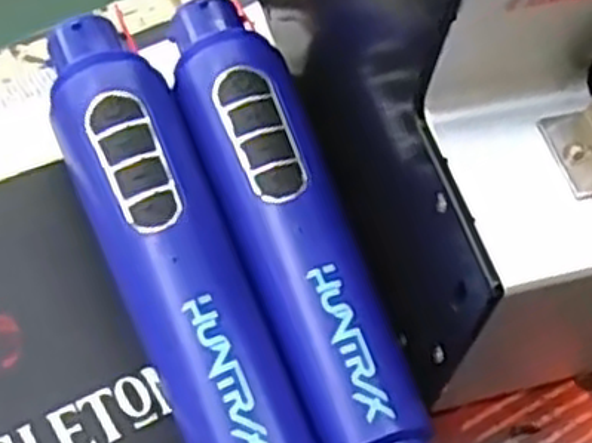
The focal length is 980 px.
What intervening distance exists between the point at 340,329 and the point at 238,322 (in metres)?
0.030

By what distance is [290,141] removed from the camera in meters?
0.304

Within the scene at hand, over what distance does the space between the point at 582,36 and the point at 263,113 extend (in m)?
0.099

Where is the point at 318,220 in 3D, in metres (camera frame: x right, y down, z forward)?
(0.007, 0.000, 0.294)

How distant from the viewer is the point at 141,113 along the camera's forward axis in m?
0.301

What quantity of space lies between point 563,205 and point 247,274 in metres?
0.094

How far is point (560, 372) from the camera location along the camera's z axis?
1.016 feet

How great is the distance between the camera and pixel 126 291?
0.940ft

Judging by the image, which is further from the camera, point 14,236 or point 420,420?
point 14,236

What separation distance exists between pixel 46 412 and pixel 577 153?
6.52 inches

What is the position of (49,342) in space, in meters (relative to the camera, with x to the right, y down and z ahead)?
(-0.074, 0.037, 0.297)

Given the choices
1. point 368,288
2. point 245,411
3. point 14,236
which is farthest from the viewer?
point 14,236

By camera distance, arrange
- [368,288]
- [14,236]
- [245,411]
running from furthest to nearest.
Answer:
[14,236], [368,288], [245,411]

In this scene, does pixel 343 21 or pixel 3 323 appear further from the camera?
pixel 343 21

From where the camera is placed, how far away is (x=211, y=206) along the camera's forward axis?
299mm

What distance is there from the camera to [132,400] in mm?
290

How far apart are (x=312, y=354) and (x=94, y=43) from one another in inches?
5.12

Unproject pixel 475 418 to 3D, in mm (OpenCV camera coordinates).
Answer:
(55, 60, 297)

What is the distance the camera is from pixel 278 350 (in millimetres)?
278

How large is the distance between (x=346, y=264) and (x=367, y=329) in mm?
22

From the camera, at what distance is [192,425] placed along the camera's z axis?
0.266 meters

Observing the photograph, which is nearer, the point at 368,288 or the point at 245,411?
the point at 245,411

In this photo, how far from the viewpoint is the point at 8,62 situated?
0.361 m
